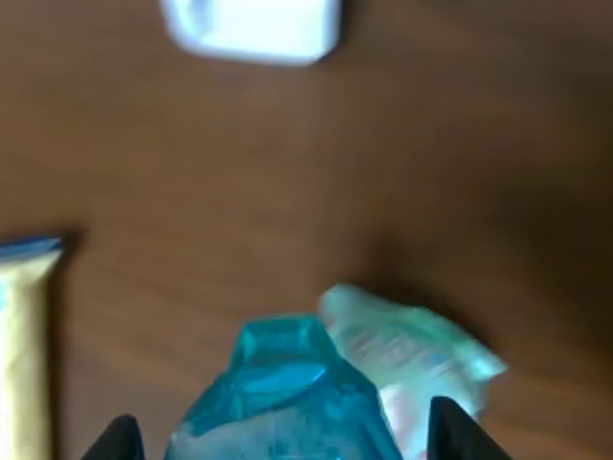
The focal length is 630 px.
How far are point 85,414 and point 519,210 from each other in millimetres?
241

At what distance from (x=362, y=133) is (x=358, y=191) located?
0.110ft

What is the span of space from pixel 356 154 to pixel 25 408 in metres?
0.207

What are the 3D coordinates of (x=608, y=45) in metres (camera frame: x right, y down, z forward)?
(0.165, -0.101, 0.351)

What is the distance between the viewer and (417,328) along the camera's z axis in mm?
280

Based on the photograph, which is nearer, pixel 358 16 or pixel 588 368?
pixel 588 368

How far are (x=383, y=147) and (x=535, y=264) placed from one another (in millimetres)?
97

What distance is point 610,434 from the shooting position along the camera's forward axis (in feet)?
0.951

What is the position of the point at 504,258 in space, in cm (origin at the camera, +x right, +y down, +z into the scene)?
(9.8, 1.4, 31.7)

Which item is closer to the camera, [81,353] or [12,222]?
[81,353]

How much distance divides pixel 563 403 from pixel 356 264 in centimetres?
11.6

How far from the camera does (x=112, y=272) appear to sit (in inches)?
12.70

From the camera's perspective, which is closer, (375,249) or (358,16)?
(375,249)

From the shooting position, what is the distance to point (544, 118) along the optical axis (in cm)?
33.9

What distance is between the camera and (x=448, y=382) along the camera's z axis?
268mm

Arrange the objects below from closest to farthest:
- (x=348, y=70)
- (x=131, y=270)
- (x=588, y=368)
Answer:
(x=588, y=368) < (x=131, y=270) < (x=348, y=70)

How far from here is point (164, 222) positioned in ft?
1.083

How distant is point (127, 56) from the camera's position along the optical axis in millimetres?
364

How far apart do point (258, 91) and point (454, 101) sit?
10.8 cm

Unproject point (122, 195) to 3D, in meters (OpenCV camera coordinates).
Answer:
(-0.101, -0.019, 0.336)

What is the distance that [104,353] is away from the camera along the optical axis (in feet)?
1.015

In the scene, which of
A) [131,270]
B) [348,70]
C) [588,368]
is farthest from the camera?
[348,70]

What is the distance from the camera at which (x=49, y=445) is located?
28.8 cm
